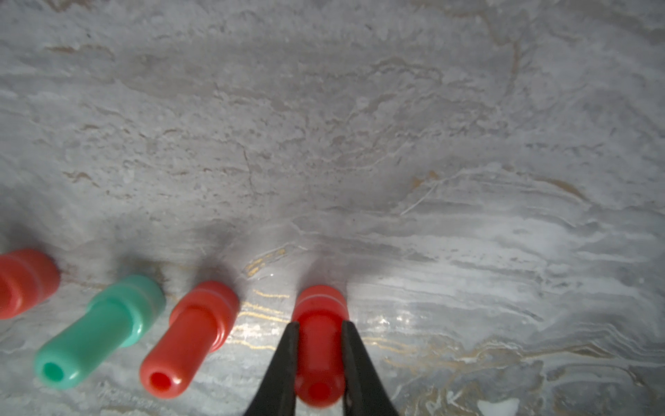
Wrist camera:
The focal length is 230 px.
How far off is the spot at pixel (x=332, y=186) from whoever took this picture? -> Roughly 10.3cm
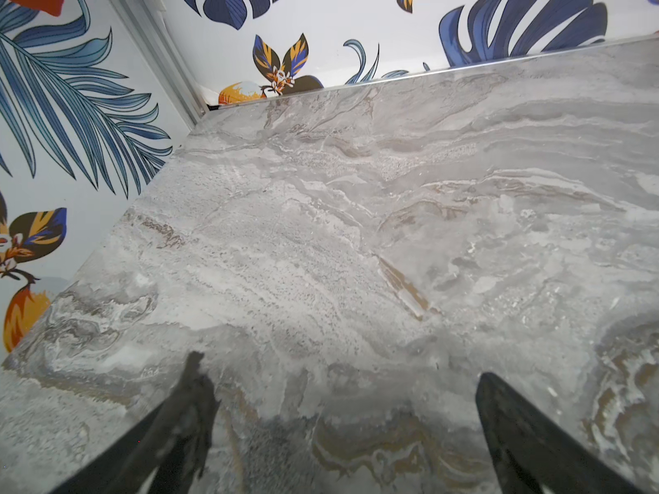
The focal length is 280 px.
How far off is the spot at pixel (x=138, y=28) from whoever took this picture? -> Roughly 36.9cm
